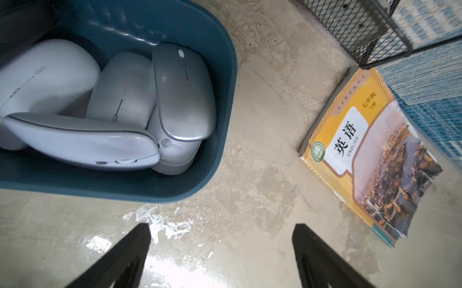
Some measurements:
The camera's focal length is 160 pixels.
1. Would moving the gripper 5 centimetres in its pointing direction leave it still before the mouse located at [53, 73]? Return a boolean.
true
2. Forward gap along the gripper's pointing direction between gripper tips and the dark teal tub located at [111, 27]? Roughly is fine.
approx. 15 centimetres
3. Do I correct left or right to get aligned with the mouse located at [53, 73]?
left
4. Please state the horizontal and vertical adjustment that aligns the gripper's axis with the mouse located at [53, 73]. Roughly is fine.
left by 15 centimetres, up by 7 centimetres
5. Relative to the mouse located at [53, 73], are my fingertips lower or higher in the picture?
lower
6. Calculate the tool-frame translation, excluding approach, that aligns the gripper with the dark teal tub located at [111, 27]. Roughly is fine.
left by 12 centimetres, up by 11 centimetres
